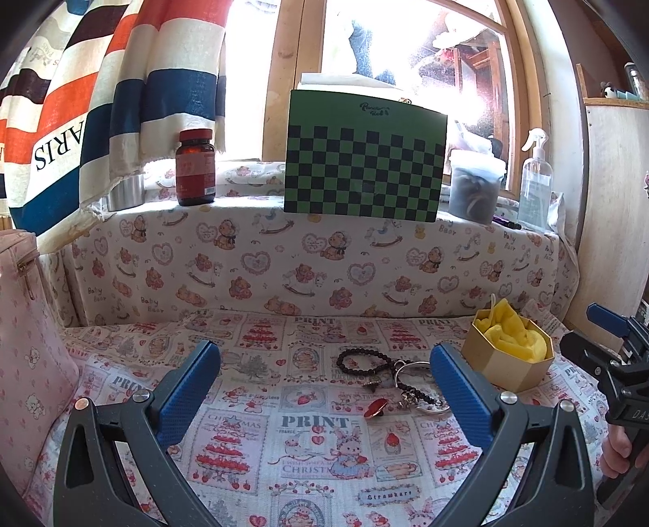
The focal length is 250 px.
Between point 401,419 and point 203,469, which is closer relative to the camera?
point 203,469

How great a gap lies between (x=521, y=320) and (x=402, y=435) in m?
0.237

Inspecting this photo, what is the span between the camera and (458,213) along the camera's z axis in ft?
1.087

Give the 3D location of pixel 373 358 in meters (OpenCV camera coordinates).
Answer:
(0.055, 0.094, 0.253)

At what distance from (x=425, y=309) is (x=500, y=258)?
14.9 cm

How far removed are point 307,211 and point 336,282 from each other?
10.3 centimetres

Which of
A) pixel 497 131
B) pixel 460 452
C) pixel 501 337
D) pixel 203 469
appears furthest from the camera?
pixel 497 131

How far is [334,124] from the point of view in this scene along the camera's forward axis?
0.214 metres

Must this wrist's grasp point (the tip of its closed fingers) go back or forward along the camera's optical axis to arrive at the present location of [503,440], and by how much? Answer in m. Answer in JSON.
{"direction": "back", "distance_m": 0.090}

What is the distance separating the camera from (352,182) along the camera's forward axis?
0.241 metres

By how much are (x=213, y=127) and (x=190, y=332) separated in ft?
0.892

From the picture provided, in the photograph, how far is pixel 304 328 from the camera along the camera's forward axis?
0.298 m

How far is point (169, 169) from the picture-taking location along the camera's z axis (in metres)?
0.339

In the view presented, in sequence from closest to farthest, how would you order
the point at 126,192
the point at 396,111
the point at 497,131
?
the point at 396,111
the point at 126,192
the point at 497,131

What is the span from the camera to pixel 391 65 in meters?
0.585

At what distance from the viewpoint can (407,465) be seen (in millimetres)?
133

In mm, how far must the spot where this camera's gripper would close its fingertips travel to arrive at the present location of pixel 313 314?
202

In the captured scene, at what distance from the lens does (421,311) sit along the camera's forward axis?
1.124 ft

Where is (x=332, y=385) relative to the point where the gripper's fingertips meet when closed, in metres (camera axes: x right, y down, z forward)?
(0.009, 0.071, 0.082)

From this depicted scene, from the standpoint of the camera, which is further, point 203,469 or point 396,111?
point 396,111

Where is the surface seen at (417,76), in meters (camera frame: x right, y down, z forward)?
(0.372, -0.765, 0.704)

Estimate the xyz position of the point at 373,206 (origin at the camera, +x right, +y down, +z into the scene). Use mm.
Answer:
(53, -68, 254)

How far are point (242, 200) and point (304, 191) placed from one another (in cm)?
10.7

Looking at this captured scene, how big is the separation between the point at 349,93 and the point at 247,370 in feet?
0.964

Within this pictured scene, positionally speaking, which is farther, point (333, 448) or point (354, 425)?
point (354, 425)

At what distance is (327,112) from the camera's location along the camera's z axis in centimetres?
20.8

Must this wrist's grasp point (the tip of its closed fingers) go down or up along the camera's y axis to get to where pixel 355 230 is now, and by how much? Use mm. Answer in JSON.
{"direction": "up", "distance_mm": 82}
